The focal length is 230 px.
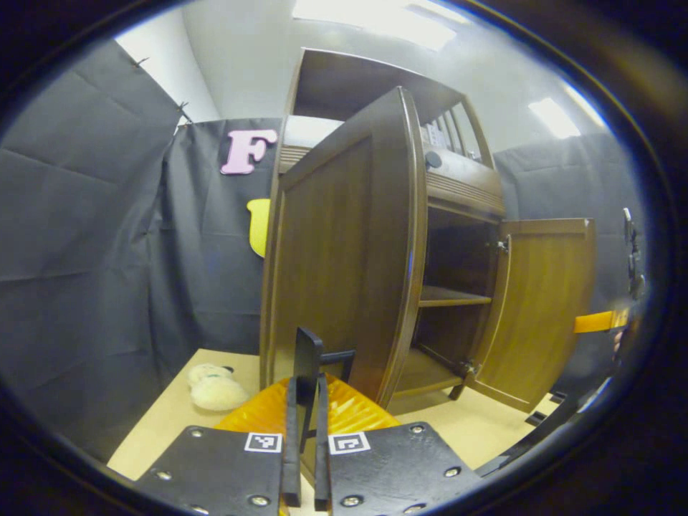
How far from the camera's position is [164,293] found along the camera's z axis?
0.68m

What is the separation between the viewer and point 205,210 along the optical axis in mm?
770

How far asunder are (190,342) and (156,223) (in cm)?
57.8

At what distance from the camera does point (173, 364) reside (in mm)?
661

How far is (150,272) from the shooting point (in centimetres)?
66.5

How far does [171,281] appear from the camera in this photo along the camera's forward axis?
70.0cm

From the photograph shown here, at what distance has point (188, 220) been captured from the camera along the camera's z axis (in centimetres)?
74.1

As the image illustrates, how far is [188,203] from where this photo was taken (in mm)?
742

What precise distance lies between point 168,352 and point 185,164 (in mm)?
934

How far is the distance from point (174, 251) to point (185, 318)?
0.31 meters

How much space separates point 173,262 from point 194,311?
23.8 cm

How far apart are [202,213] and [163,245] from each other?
8.77 inches

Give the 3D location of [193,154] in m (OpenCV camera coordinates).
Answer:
(-0.619, -0.523, 0.737)

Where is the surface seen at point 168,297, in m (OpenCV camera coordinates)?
(-0.675, 0.176, 0.691)

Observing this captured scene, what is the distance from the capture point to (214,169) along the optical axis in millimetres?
784

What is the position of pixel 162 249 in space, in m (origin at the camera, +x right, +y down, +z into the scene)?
(-0.703, -0.041, 0.691)

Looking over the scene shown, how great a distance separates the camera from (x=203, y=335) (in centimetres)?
74.0
